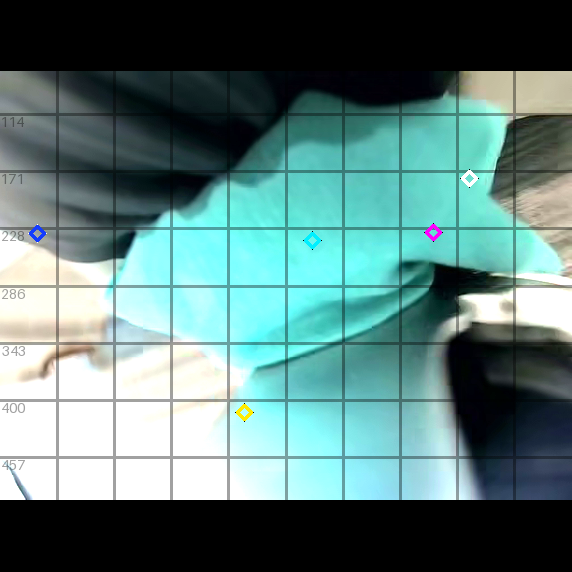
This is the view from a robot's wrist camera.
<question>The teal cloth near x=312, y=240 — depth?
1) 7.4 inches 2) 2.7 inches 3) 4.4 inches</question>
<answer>2</answer>
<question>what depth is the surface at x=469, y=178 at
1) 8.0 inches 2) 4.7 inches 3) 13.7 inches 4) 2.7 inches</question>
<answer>4</answer>
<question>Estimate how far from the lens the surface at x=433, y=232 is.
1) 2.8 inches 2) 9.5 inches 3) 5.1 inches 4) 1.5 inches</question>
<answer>1</answer>
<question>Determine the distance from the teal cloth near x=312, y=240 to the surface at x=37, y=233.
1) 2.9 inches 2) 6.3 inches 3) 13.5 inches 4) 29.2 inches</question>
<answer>1</answer>
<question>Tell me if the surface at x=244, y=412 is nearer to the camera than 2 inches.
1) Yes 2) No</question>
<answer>2</answer>
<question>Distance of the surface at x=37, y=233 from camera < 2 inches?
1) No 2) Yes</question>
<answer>1</answer>
